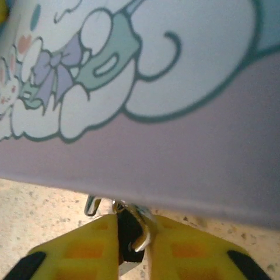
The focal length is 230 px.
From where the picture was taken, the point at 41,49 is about 7 cm away.
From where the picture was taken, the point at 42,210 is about 18 cm away.
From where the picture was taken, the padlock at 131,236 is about 8 cm away.
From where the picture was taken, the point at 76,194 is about 15 cm away.
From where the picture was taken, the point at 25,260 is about 6 cm away.
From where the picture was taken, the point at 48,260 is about 6 cm away.
